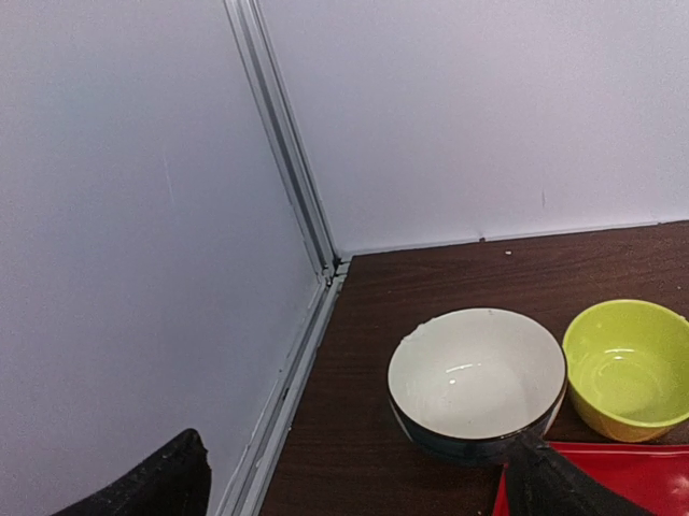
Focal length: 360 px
The white bowl near (477,382) appears at a camera distance of 25 centimetres.
Relative to the camera, the point at (275,205) sits at a depth of 43 centimetres.
In camera coordinates, the green bowl near (631,368) has a depth of 22 centimetres.
The distance from the camera to the red lid near (623,473) is 16 centimetres.
The real-world distance between the red lid near (623,473) and the green bowl near (631,368) is approximately 9 centimetres.
Going straight from the white bowl near (477,382) to the point at (259,466) covers 18 centimetres.
From the viewpoint of this photo, the point at (259,466) is 26 centimetres away.
The real-world distance between the point at (207,283) and the point at (70,417) is approximately 16 centimetres.
